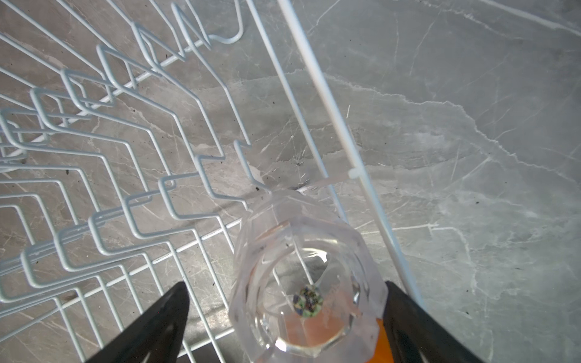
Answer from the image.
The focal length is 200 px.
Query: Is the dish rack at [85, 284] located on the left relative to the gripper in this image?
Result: yes
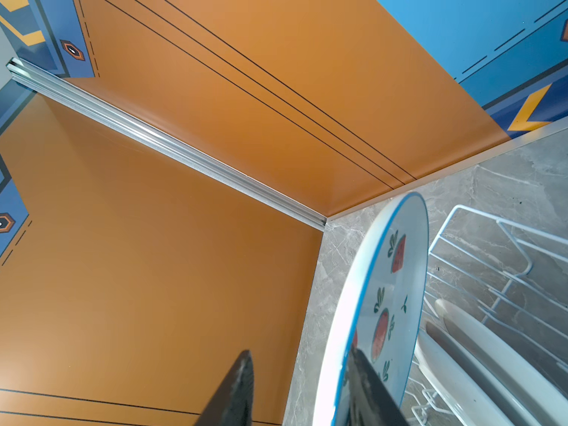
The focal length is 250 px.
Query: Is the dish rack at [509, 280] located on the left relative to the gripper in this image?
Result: no
